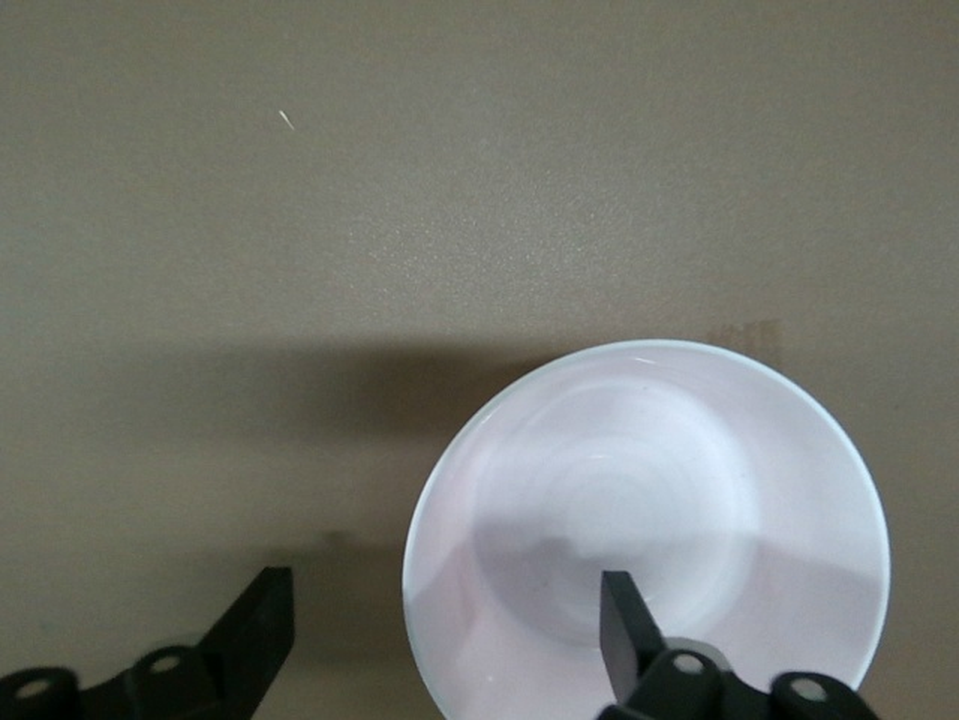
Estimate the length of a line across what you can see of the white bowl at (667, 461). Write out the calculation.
Actual size ≈ 11.7 cm
Edges: (405, 555), (877, 497)
Size in pixels = √((877 − 405)² + (555 − 497)²) = 476 px
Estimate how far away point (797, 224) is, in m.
0.179
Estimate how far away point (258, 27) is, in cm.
17.0
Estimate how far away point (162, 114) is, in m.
0.171
